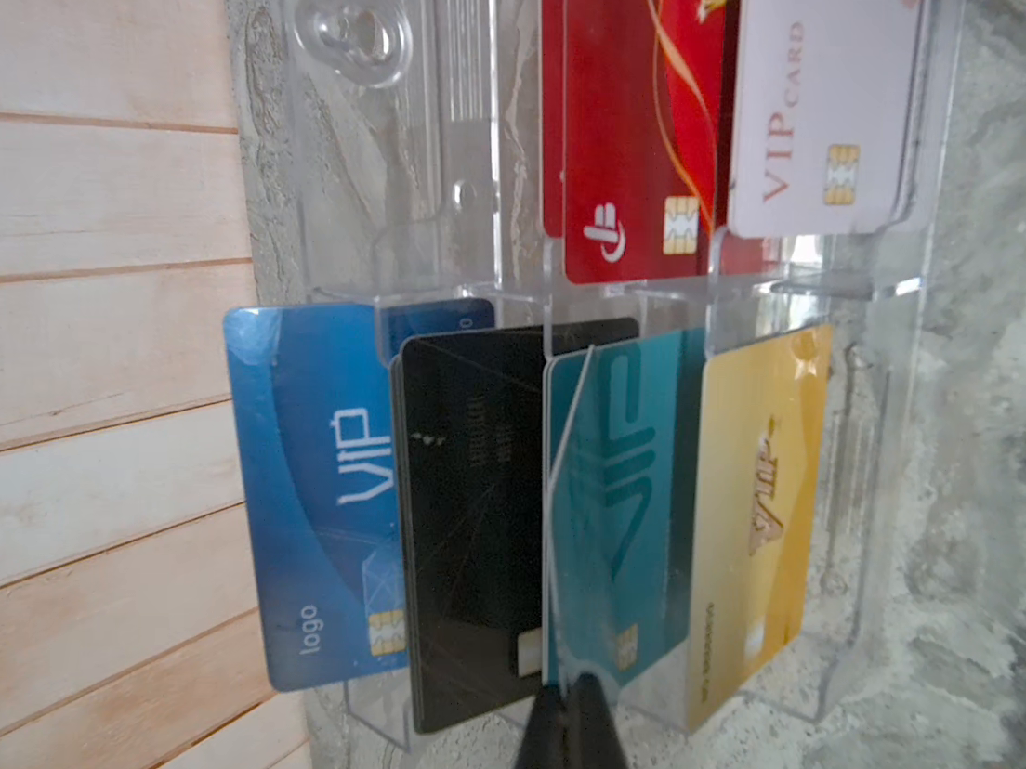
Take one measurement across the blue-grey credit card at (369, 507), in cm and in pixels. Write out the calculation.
Actual size ≈ 8.4 cm
Edges: (358, 305), (378, 671)
Size in pixels = √((378 - 358)² + (671 - 305)²) = 367 px
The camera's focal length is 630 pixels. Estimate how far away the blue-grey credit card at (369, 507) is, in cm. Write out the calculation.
Depth = focal length · actual size / size in pixels = 630 · 8.4 / 367 = 14.4 cm
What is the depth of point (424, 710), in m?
0.142
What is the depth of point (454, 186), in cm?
23.7
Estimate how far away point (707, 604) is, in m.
0.144
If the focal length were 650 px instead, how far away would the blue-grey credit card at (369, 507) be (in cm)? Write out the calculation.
Depth = focal length · actual size / size in pixels = 650 · 8.4 / 367 = 14.9 cm
